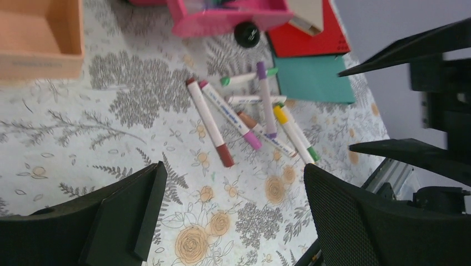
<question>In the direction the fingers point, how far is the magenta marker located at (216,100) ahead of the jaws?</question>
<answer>approx. 6.2 inches</answer>
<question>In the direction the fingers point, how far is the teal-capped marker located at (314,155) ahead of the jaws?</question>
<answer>approx. 6.3 inches</answer>
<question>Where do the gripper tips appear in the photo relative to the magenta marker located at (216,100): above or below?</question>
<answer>below</answer>
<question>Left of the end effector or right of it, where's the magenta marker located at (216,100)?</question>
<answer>left</answer>
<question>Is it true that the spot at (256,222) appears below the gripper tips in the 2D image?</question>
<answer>yes</answer>
